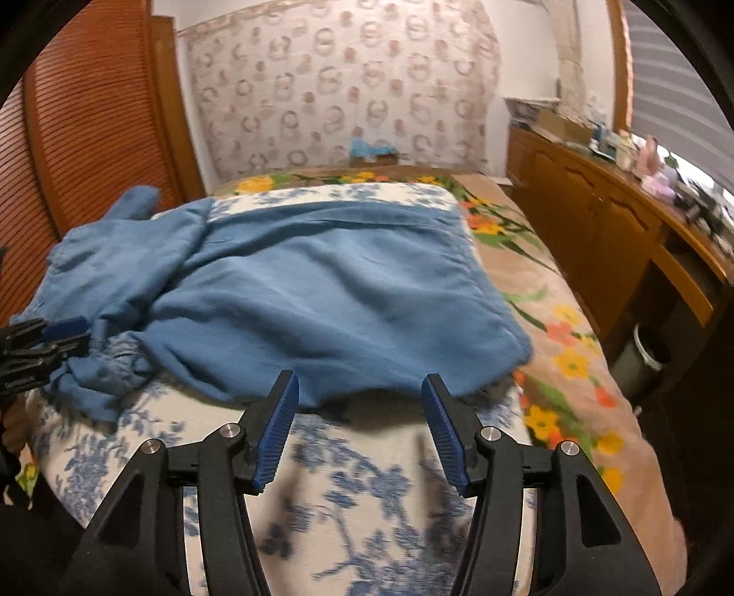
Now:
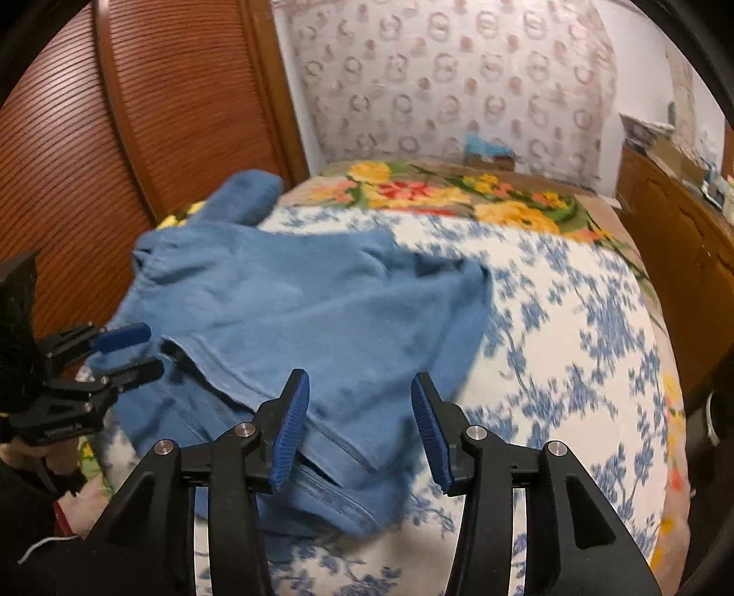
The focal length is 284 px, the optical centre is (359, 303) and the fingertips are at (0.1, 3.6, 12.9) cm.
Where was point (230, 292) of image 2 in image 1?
[106, 263]
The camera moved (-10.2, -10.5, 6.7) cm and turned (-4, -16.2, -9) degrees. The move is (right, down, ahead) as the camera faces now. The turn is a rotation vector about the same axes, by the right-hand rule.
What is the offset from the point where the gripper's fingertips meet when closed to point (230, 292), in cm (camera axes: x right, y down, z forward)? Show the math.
Match in image 1: (106, 263)
Lens distortion: too large to triangulate
Estimated depth ≈ 25.3 cm
Right of the camera ≈ -12.4 cm
Down from the camera ≈ -1.0 cm
Offset = (right, down, depth) - fingertips = (-12.4, -1.0, 25.3) - (0.1, 3.6, 12.9) = (-12.5, -4.6, 12.4) cm
Between the fingers? no
